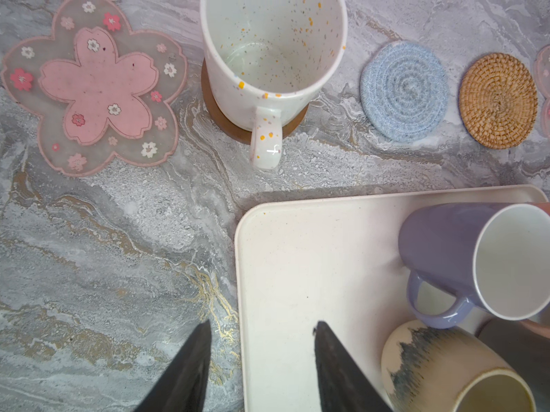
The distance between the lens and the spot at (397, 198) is 26.8 centimeters.
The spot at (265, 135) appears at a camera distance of 14.2 centimeters.
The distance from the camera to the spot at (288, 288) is 24.5 centimeters.
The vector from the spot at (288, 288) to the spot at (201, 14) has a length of 22.4 centimeters.
